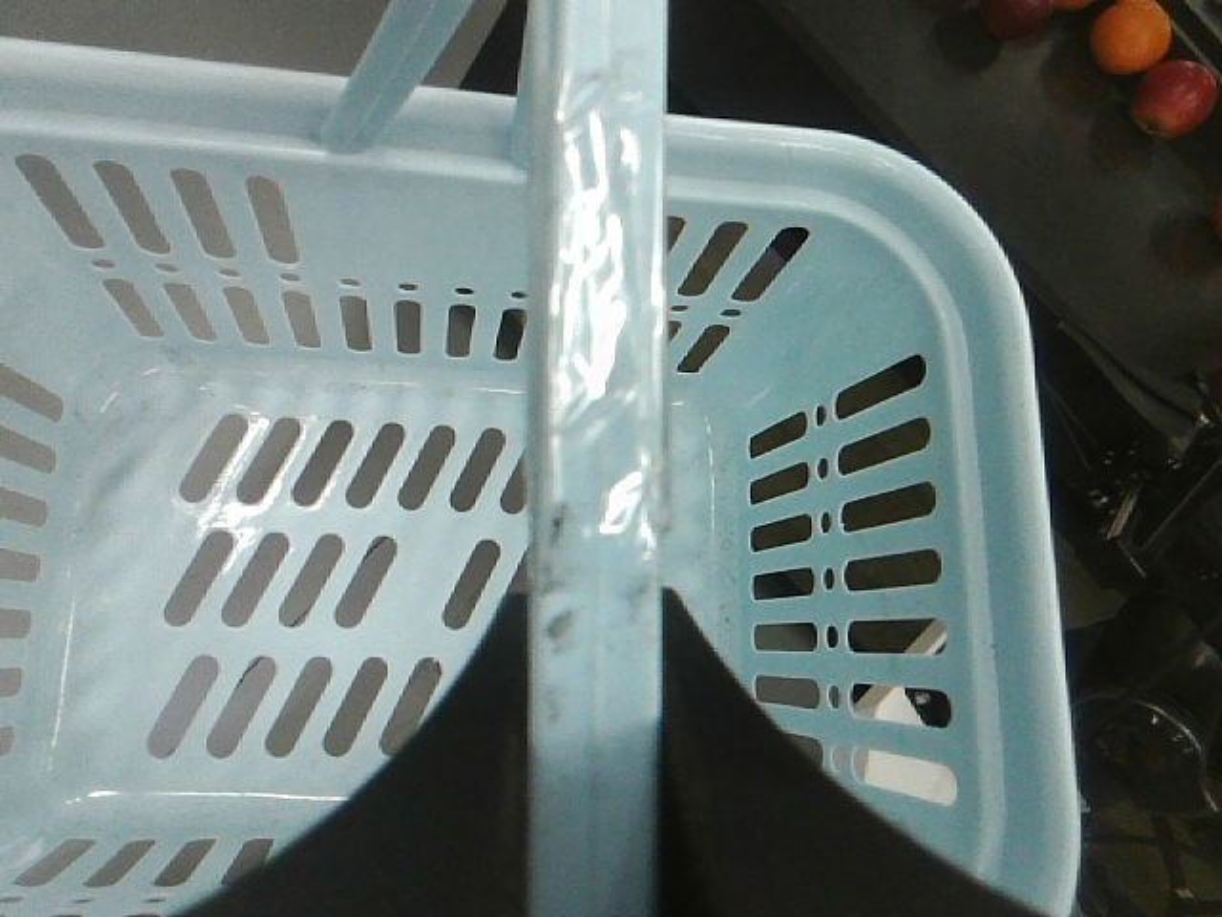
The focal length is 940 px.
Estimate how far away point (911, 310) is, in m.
0.23
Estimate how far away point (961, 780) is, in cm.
21.8
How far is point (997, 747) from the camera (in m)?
0.21
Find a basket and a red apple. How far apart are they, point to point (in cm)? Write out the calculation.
Basket: pixel (270, 342), depth ≈ 31.6 cm
Red apple: pixel (1177, 90), depth ≈ 119.5 cm
Difference across the image ≈ 93.1 cm
Depth difference = 119.5 − 31.6 = 87.9 cm
Distance = √(difference across the image² + depth difference²) = √(93.1² + 87.9²) = 128.0 cm
